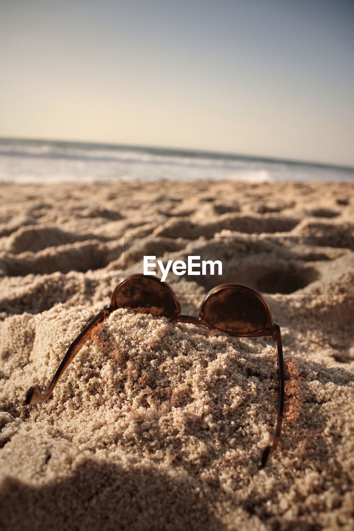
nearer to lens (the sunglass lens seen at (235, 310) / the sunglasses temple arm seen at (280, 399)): the sunglasses temple arm
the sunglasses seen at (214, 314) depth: 30.9cm
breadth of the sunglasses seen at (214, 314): 15.2cm
